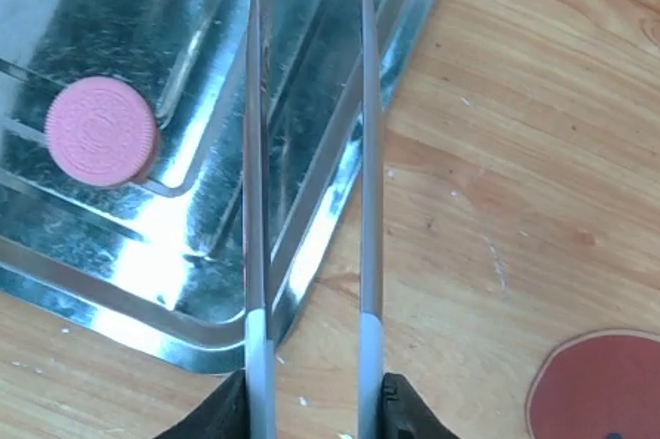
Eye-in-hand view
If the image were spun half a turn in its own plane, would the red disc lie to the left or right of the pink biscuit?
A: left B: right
A
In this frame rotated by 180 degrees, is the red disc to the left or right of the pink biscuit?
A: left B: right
A
